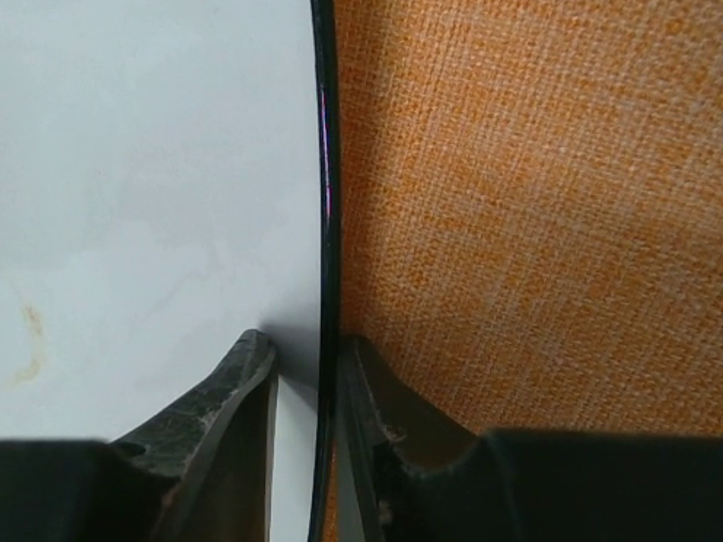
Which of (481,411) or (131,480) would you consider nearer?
(131,480)

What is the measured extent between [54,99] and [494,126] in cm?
12.9

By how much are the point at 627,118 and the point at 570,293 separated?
0.04 m

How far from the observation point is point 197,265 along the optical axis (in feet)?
0.53

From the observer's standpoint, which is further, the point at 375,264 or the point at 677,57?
the point at 375,264

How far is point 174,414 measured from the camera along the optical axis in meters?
0.09

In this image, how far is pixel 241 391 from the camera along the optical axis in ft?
0.32

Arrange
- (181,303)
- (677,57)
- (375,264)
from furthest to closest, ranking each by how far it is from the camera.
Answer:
(181,303), (375,264), (677,57)

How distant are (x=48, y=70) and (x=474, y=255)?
13.4 cm

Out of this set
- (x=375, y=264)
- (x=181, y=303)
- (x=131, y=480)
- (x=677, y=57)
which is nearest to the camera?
(x=131, y=480)

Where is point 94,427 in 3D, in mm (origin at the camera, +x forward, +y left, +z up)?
(207, 100, -59)

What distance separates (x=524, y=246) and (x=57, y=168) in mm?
142

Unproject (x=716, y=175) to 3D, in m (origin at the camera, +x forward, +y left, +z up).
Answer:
(0.104, -0.062, 0.017)

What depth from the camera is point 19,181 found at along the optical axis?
18.2 centimetres

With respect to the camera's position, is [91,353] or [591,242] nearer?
[591,242]

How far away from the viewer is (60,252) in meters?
0.19

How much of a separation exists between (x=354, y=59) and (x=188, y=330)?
9.5cm

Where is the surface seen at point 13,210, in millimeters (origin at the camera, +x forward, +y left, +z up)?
(188, 120, 21)

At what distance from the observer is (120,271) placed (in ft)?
0.58

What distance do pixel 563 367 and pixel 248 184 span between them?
88 millimetres

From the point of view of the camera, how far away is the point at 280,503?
0.18 m

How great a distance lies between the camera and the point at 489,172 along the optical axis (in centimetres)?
12.0

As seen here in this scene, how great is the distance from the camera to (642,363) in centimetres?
11.9
